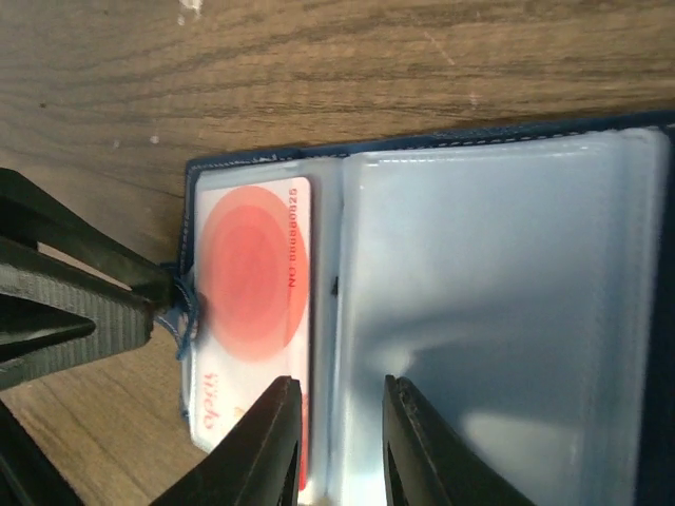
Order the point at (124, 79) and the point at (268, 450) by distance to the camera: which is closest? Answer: The point at (268, 450).
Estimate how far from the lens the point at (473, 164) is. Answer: Roughly 8.7 centimetres.
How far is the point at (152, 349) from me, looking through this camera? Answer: Roughly 18.1 centimetres.
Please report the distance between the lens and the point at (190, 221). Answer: Roughly 15.4 centimetres.
